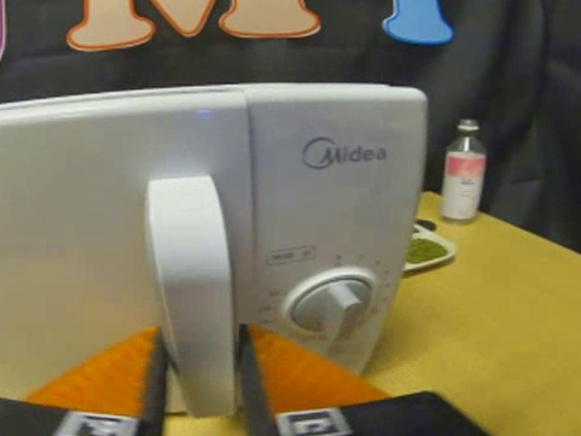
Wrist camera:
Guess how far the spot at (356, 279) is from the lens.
roughly 0.161 metres
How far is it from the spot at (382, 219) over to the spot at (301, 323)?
roughly 0.060 metres
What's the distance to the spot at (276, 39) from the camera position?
roughly 0.517 metres
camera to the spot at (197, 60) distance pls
roughly 0.493 metres
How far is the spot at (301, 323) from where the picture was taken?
roughly 0.161 metres
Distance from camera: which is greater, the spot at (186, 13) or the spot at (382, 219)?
the spot at (186, 13)
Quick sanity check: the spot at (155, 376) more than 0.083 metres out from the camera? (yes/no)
yes
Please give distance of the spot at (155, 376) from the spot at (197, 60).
roughly 0.504 metres
